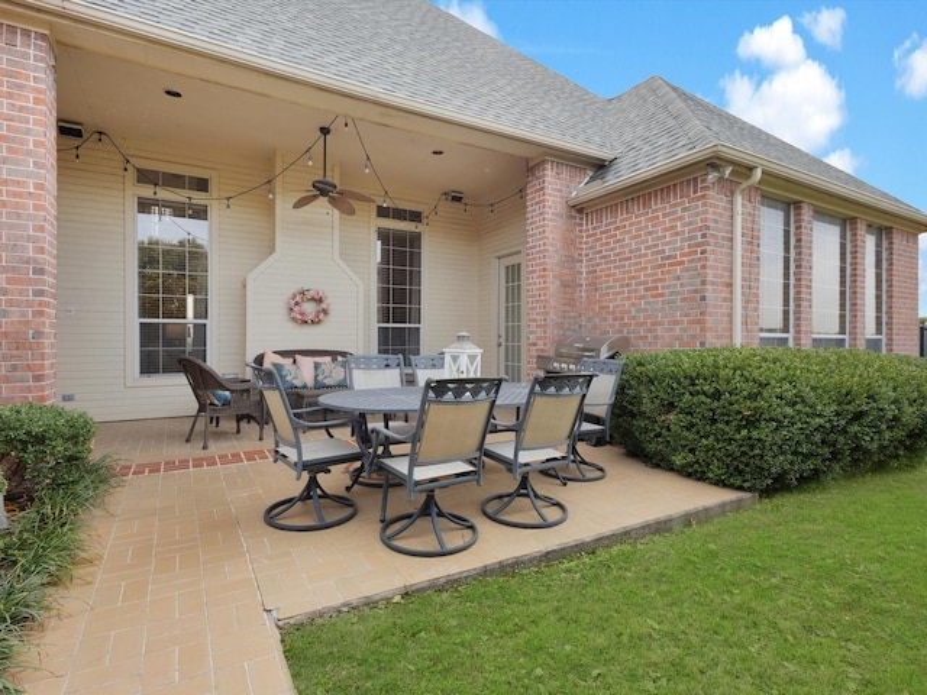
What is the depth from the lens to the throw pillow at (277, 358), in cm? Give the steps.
Opposite edges: (263, 357), (293, 359)
Physical size across the view ≈ 40.0 cm
Size in pixels = √((293 − 263)² + (359 − 357)²) = 30 px
Focal length ≈ 470 px
Distance from the camera = focal length × physical size / size in pixels = 470 × 40.0 / 30 = 626.7 cm
